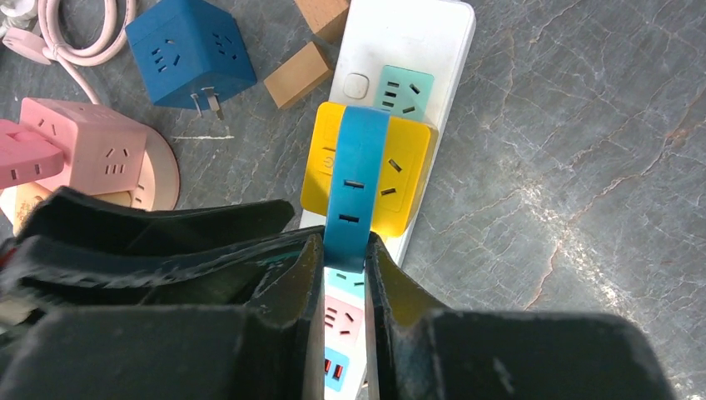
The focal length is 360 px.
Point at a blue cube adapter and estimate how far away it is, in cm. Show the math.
Pixel: (366, 121)
Edge pixels: (339, 269), (367, 108)
Span in pixels = √((367 - 339)² + (269 - 108)²) = 163 px
Real span ≈ 5.9 cm
Distance = focal length × real span / span in pixels = 360 × 5.9 / 163 = 13.0 cm
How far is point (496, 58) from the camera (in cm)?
23.5
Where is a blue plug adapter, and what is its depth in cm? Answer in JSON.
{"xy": [185, 39], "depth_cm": 24.1}
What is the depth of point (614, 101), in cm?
21.8
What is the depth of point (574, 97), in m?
0.225
